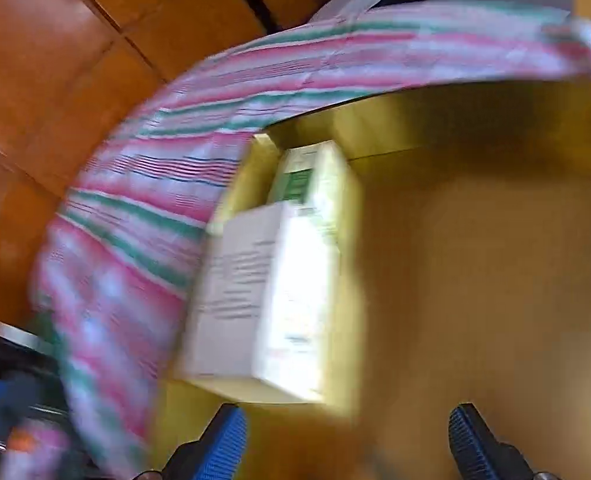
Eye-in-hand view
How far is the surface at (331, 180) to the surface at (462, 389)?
15.1 cm
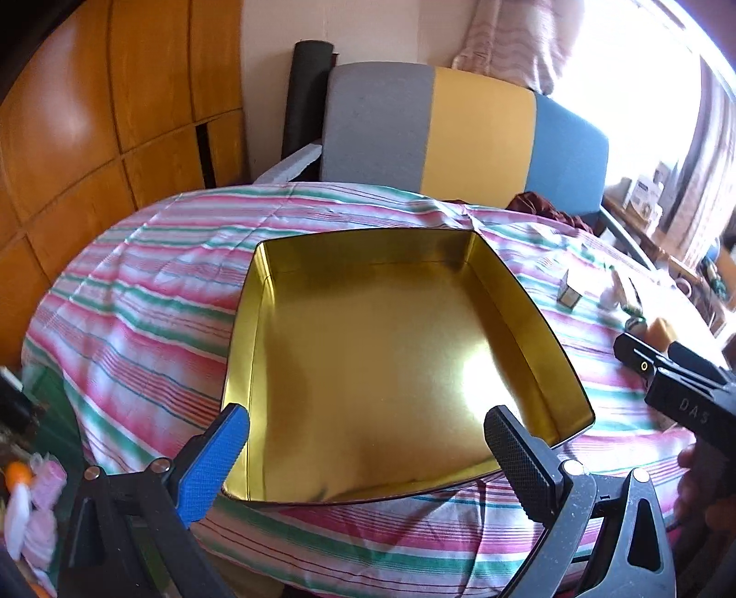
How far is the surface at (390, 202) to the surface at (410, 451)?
43.3 cm
